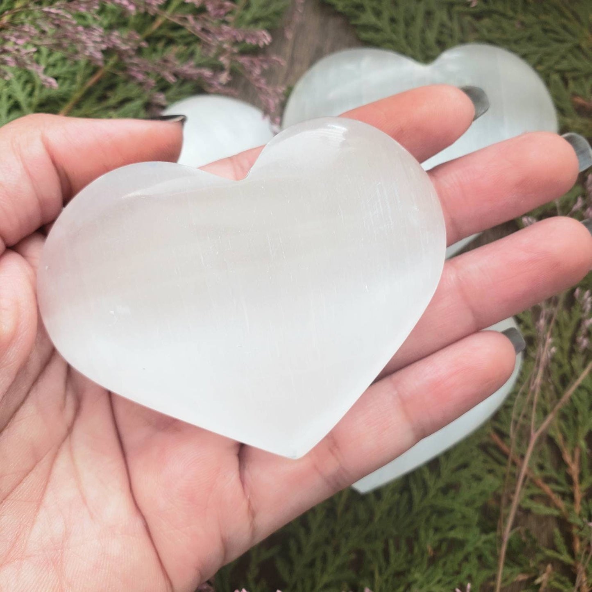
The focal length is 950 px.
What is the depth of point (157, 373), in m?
0.18
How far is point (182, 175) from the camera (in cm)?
18.6
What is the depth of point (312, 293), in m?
0.18
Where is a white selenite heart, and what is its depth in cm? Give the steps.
Pixel: (248, 281)
Opposite edges: (46, 328), (443, 237)
Size in the image = √((443 - 46)² + (328 - 237)²) = 407 px
True size ≈ 7.9 cm
Distance from the camera = focal length · true size / size in the image = 950 · 7.9 / 407 = 18.4 cm
